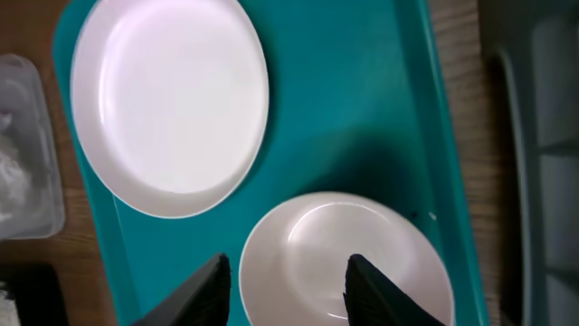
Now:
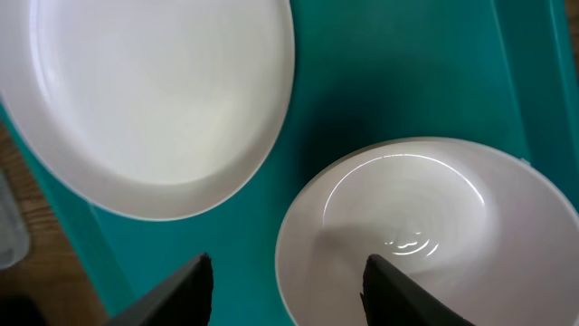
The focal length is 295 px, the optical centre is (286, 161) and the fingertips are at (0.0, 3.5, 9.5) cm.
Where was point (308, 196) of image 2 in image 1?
[275, 218]
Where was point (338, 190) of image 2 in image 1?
[302, 221]
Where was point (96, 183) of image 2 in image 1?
[122, 183]
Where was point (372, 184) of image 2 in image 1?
[327, 221]
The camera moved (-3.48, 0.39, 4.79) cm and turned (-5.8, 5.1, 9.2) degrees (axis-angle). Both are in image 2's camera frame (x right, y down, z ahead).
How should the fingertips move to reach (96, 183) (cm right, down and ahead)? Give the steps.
Same point in image 1: (122, 183)
Lens distortion: small
With the camera's turn undone = (122, 183) rotated by (5.8, -5.1, -9.2) degrees = (91, 183)
Shift in x = 91 - 96 = -5 px, too small to triangulate
Depth: about 19.1 cm
Right of the camera: about -12.5 cm
Down from the camera: about 1.4 cm
Offset = (right, down, depth) - fingertips = (-12.5, 1.4, 19.1) - (0.0, 3.5, 9.5) = (-12.5, -2.1, 9.6) cm
Between the fingers? no
